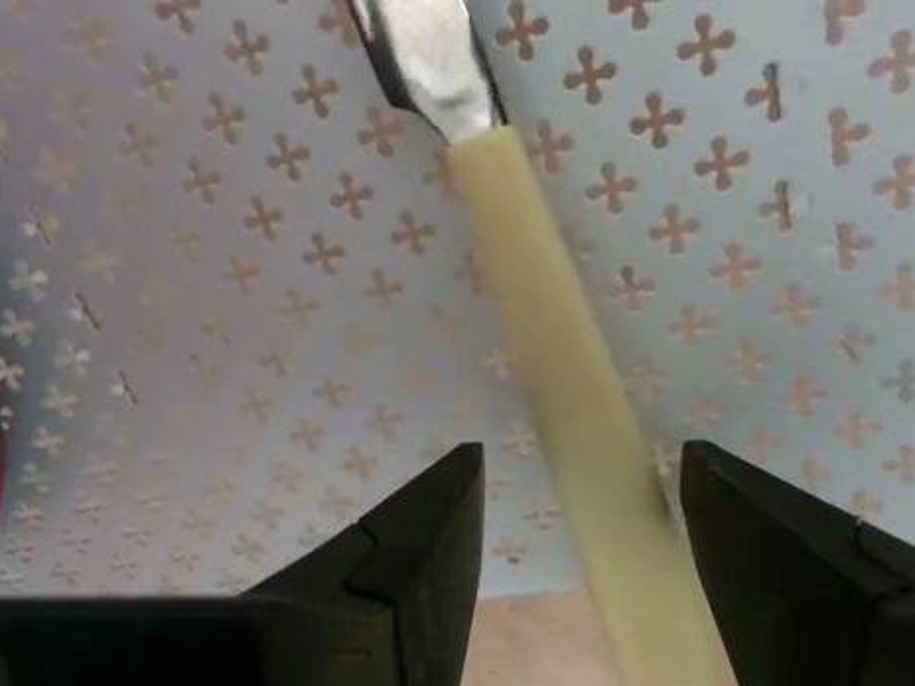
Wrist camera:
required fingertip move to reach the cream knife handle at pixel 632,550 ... right 0.9 cm / down 1.3 cm / back 0.6 cm
